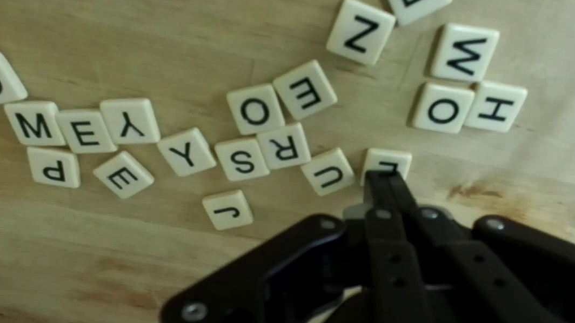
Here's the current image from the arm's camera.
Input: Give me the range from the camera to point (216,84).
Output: 15.3 cm
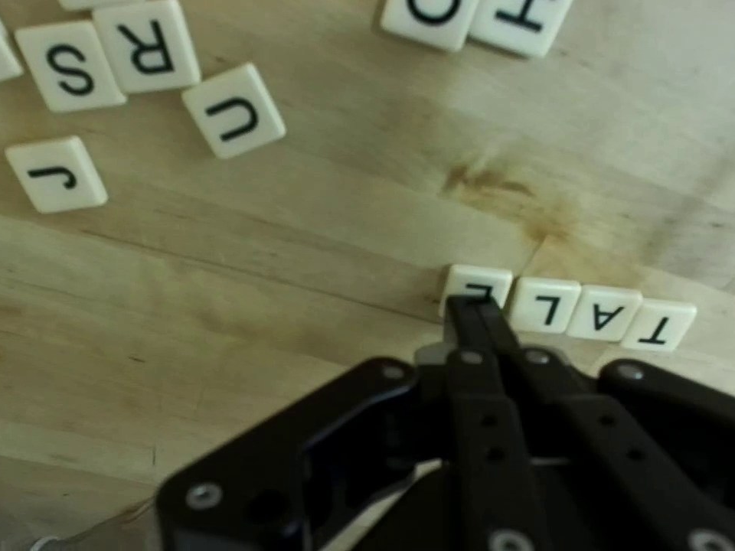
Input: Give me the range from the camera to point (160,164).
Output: 14.6 cm
